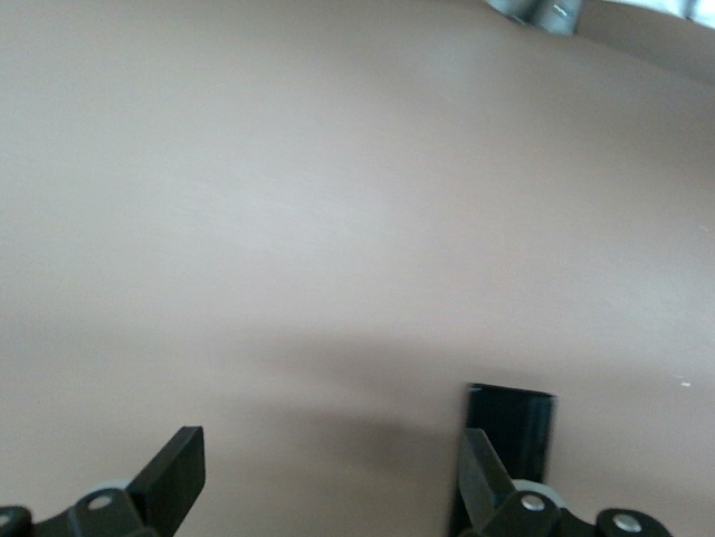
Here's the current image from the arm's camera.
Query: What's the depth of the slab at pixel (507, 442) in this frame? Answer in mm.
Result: 349 mm
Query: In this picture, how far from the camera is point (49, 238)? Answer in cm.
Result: 34.1 cm
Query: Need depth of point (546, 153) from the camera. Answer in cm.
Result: 35.5 cm
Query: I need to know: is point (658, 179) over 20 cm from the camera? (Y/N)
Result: Y
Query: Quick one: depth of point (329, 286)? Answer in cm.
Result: 35.0 cm
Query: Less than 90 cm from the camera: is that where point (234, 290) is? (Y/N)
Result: Y
